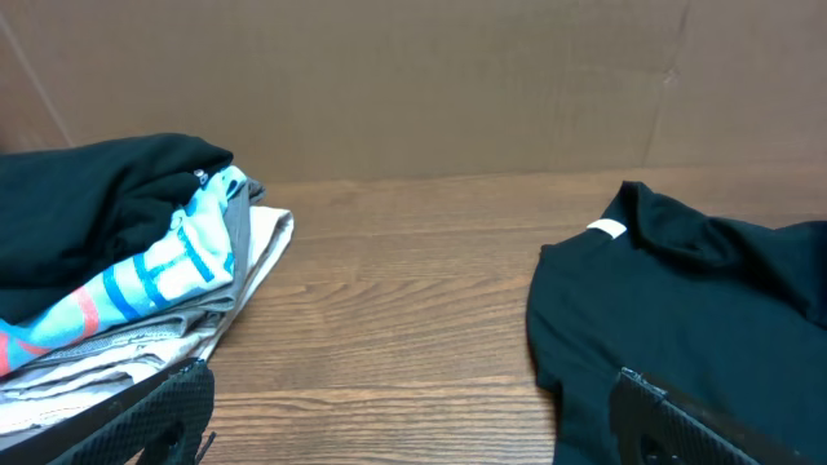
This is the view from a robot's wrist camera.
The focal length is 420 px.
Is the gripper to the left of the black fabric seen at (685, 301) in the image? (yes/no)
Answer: Yes
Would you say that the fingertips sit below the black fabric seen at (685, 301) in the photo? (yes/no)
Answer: Yes.
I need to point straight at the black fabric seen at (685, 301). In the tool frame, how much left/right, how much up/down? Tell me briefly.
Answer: The gripper should go 23.3 centimeters right and 13.8 centimeters down.
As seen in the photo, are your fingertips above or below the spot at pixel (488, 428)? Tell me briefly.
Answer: The fingertips appear above the spot at pixel (488, 428) in the photo.
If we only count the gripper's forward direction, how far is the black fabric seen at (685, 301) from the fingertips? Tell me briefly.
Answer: 22.7 centimeters.
